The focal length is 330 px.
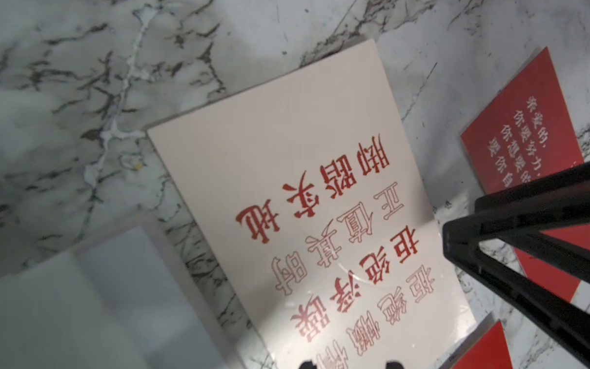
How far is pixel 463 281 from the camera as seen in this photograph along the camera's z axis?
0.508 ft

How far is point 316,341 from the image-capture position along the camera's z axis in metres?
0.13

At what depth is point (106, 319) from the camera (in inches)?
3.97

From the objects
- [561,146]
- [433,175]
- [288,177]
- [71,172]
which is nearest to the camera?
[71,172]

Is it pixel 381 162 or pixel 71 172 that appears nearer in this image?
pixel 71 172

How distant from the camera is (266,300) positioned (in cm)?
12.0

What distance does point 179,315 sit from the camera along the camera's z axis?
109 mm

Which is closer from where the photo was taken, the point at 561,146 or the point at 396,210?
the point at 396,210

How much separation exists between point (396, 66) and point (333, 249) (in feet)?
0.26

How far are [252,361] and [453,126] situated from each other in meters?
0.13

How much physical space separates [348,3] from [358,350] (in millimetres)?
133

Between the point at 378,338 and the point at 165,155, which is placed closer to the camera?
the point at 165,155

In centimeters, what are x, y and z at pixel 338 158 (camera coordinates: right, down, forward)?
(1.8, -1.0, 13.0)

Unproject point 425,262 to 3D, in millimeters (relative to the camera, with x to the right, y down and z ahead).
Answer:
(61, 34, 145)

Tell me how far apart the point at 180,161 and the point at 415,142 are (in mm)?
97

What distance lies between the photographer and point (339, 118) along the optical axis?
13.0 cm

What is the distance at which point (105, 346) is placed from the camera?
0.10 m

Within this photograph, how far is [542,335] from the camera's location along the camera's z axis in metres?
0.18

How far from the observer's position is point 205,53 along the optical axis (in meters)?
0.11

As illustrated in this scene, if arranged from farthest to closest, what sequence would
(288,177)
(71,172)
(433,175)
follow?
(433,175) > (288,177) > (71,172)

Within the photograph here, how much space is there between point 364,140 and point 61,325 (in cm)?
11.0

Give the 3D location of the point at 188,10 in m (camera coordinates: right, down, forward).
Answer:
(-0.032, -0.051, 0.112)

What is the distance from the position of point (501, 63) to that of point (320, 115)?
0.11 metres
